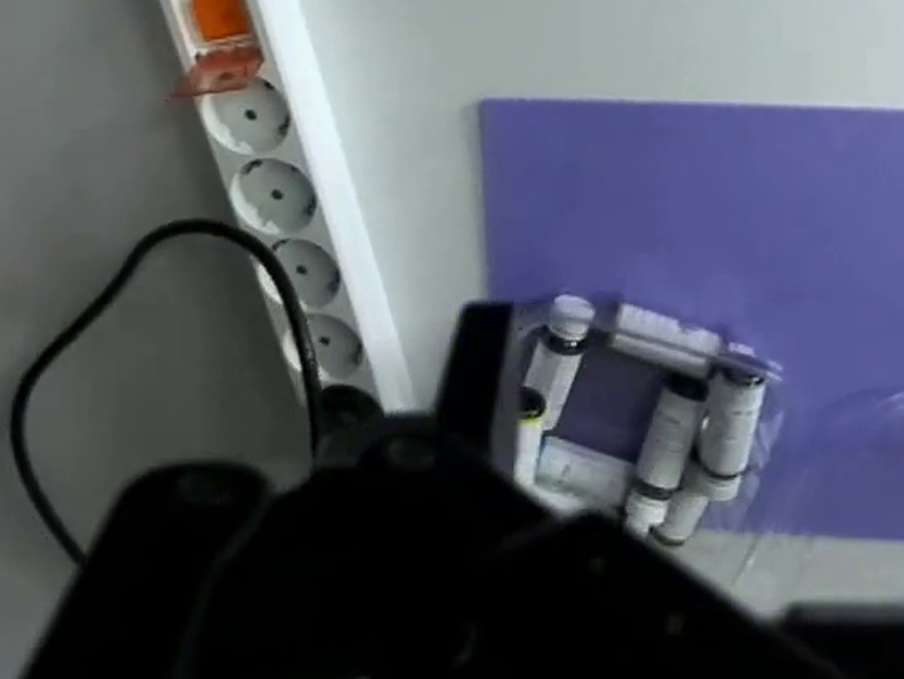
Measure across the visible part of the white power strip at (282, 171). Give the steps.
Real span ≈ 5.6 cm
Opposite edges: (227, 188), (343, 153)
Apparent span = √((343 - 227)² + (188 - 153)²) = 121 px
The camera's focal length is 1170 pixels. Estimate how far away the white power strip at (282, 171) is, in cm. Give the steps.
Distance from the camera = focal length × real span / apparent span = 1170 × 5.6 / 121 = 54.1 cm
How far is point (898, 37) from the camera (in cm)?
53.9
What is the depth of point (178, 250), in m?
0.615
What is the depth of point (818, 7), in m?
0.535
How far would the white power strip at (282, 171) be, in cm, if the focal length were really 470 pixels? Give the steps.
Distance from the camera = focal length × real span / apparent span = 470 × 5.6 / 121 = 21.8 cm
